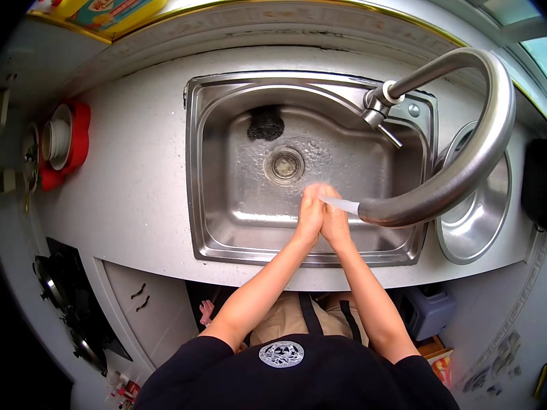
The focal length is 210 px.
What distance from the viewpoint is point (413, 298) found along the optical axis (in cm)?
95.0

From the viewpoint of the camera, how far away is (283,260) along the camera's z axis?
0.363m

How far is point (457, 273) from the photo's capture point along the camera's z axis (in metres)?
0.456

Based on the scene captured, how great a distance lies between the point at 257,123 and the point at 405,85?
407 mm

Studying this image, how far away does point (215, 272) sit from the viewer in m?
0.497

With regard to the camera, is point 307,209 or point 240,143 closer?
point 307,209

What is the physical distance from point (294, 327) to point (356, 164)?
0.474m

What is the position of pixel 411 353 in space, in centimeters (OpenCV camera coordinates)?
(22.3, 24.1, 22.2)

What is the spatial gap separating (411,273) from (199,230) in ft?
1.837

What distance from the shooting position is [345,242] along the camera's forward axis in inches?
14.43

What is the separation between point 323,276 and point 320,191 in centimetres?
21.2

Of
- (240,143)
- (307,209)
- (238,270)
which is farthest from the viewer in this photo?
(240,143)

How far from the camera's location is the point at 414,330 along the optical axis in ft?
3.087

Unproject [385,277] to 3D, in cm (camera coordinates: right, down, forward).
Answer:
(28.7, 18.7, 46.6)

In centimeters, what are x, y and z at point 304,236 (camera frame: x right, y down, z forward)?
(5.5, 5.6, 36.8)

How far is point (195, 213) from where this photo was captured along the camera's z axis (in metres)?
0.462

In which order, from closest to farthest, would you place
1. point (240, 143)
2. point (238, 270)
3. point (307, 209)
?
point (307, 209), point (238, 270), point (240, 143)

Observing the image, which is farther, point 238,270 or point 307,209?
point 238,270

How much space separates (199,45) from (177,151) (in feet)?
0.811

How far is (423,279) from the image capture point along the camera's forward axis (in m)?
0.462

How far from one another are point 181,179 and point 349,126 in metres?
0.468

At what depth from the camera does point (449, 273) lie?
454 mm
